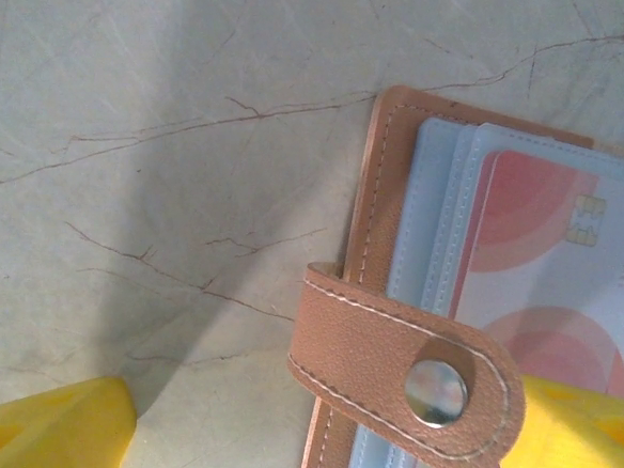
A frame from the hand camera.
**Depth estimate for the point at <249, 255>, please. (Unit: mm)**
93mm.

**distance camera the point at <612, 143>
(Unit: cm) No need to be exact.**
11cm.

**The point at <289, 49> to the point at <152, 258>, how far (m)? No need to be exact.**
0.05m.

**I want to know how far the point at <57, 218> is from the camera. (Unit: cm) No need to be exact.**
8cm.

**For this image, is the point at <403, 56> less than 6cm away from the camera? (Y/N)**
N.

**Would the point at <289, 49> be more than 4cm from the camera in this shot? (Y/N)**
Y.

